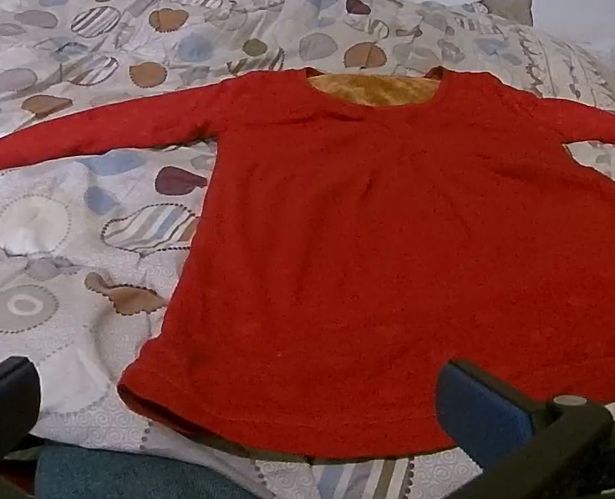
Is it the case that pixel <377, 400> is closer to the camera than pixel <81, 67>?
A. No
B. Yes
Answer:
B
Camera distance of pixel <241, 78>?
A. 0.341 m
B. 0.159 m
C. 0.734 m
Answer:
C
From the viewpoint of this shot, is pixel <420, 160> under 1 m away?
A. Yes
B. No
Answer:
A
